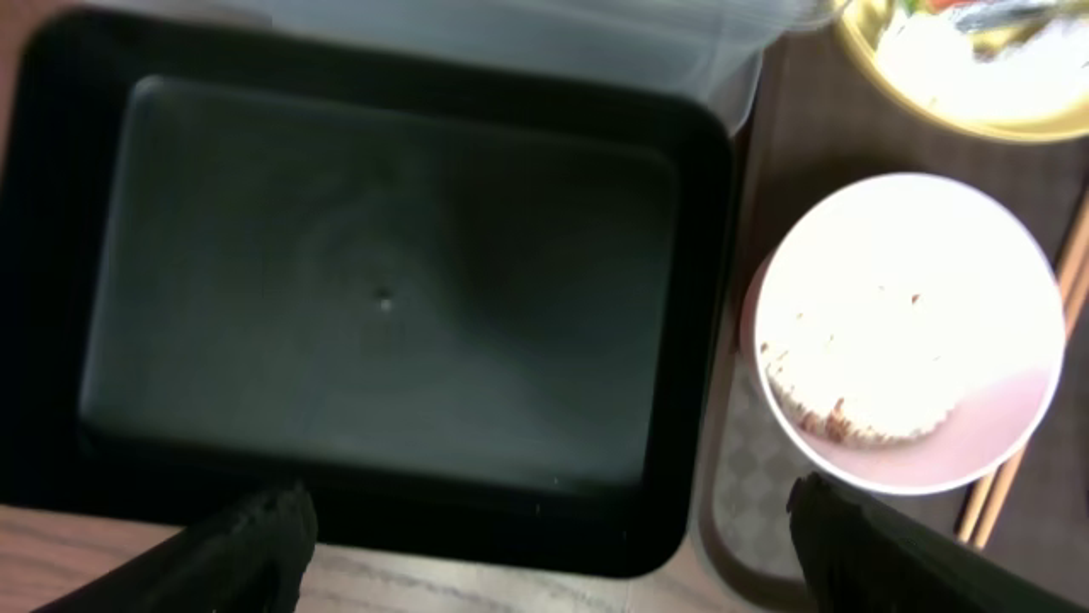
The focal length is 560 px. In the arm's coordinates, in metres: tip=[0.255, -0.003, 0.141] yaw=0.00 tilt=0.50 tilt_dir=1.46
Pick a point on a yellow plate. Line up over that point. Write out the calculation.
Yellow plate: pixel (1008, 130)
Where the gripper would land: (525, 397)
Gap right in the picture: about 0.214 m
Gap up in the picture: about 0.121 m
Picture right, in the arm's axes = (cos(yaw), sin(yaw)) = (cos(0.00), sin(0.00)) = (1.000, 0.000)
Picture up, in the arm's axes = (-sin(yaw), cos(yaw)) = (0.000, 1.000)
Move = gap right * picture right + gap up * picture up = 0.214 * (1.000, 0.000) + 0.121 * (0.000, 1.000) = (0.214, 0.121) m
New position = tip + move = (0.255, -0.003) + (0.214, 0.121) = (0.469, 0.118) m
Distance to move = sqrt(0.214^2 + 0.121^2) = 0.246 m
Lined up to begin with (within 0.02 m)? 0.246 >= 0.02, so no
